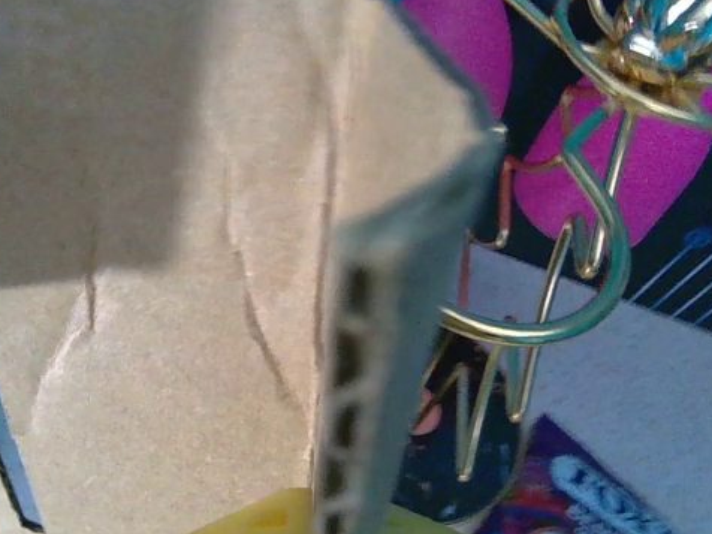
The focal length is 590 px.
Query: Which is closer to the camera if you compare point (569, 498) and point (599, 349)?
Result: point (569, 498)
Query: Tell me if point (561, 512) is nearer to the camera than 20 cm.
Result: nope
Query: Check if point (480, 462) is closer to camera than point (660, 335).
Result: yep
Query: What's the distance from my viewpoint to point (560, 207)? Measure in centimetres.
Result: 32.5 cm
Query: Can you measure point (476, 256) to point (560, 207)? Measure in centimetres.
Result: 18.4 cm
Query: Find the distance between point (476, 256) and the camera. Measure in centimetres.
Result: 50.7 cm
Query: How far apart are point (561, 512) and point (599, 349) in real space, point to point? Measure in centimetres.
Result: 16.0 cm
